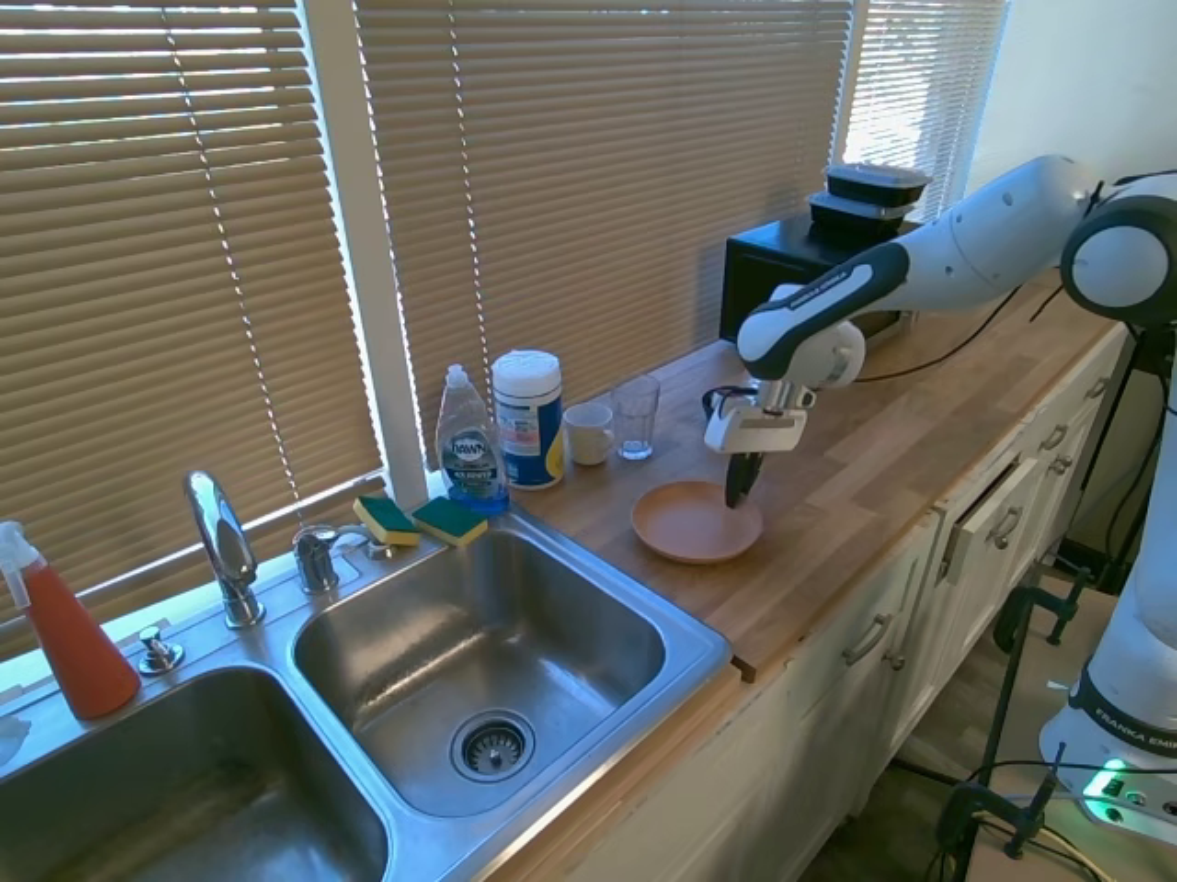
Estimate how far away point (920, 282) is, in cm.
79.5
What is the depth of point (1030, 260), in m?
0.731
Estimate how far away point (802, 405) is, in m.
1.116
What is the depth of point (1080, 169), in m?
0.692
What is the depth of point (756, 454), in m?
1.130
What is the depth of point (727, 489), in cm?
114.3
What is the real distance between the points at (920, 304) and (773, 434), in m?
0.349
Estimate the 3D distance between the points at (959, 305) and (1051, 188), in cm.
15.2
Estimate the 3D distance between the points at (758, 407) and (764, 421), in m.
0.036
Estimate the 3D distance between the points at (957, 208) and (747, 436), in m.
0.418
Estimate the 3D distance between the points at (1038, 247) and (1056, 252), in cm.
2.2
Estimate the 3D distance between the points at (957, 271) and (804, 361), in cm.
21.4
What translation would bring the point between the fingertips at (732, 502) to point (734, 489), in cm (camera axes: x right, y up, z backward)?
-0.2, 2.2, 2.7
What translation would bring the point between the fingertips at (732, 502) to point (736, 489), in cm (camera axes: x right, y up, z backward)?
0.0, 2.2, 2.8
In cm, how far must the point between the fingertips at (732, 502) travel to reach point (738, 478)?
5.3
